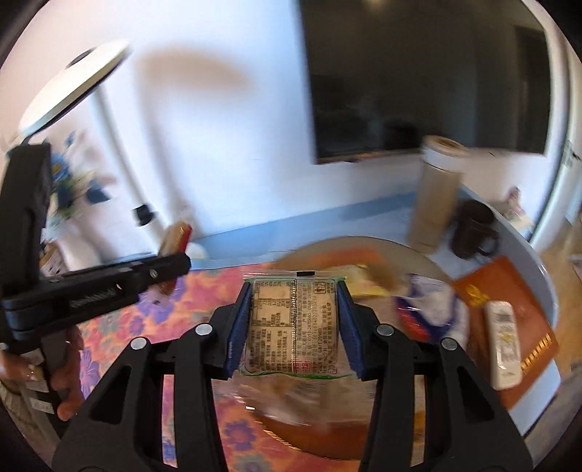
**Work out how far the surface at column 416, row 157 is from the camera's viewpoint.
A: 72.1 cm
B: 40.6 cm
C: 22.9 cm
D: 127.9 cm**
B

**does the surface at column 150, row 232 sit closer to the lens than the surface at column 445, row 271 does
A: No
B: Yes**
A

**How far off is the surface at column 436, row 83 from whoever took this picture?
A: 22.4 cm
B: 7.5 cm
C: 4.3 cm
D: 12.9 cm**
A

**Taking 58 cm as the threshold, is the surface at column 217, row 201 beyond it from the camera?
A: Yes
B: No**
B

